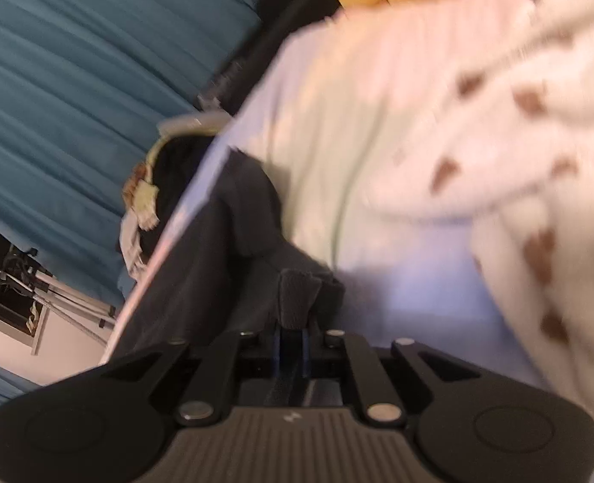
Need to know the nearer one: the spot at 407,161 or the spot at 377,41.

spot at 407,161

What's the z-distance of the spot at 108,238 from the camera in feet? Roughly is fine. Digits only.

5

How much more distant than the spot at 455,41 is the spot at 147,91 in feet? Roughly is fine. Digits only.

3

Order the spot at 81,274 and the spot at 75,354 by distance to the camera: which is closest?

spot at 81,274

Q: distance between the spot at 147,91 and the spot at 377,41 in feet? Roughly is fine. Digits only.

4

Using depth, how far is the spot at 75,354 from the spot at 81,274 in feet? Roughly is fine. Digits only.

2

